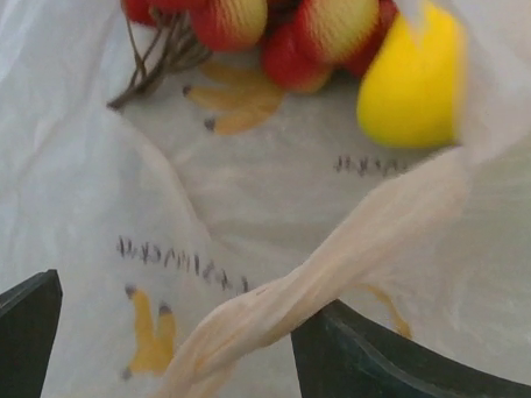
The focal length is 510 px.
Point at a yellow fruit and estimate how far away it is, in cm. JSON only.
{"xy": [409, 100], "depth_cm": 21.4}
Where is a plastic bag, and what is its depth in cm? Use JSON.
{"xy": [516, 246], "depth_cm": 21.7}
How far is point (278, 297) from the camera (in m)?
0.131
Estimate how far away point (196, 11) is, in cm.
21.9
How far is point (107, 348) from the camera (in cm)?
25.5
